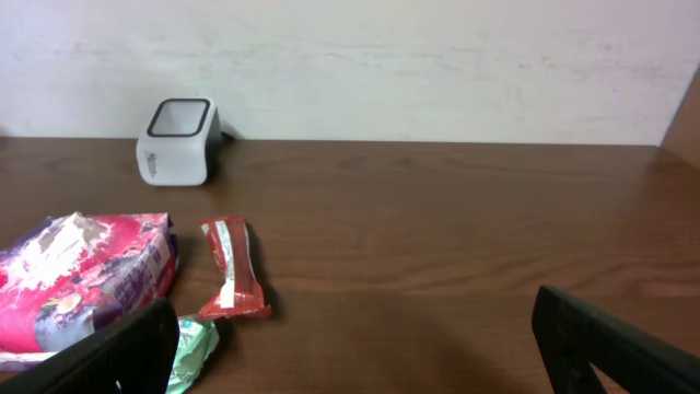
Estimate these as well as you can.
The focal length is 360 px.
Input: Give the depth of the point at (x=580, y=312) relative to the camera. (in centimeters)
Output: 7.7 centimeters.
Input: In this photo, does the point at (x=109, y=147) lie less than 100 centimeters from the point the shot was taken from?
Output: Yes.
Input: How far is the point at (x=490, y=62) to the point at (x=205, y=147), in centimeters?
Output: 43.7 centimeters.
